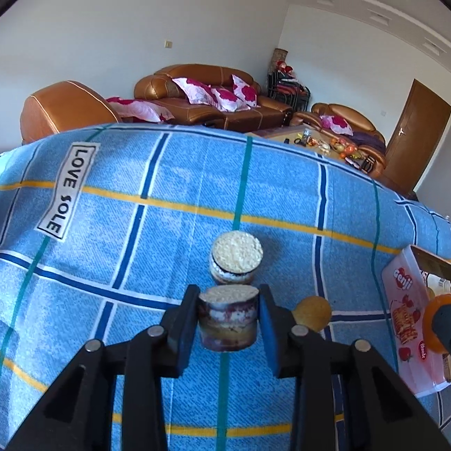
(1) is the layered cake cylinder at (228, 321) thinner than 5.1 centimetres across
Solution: Yes
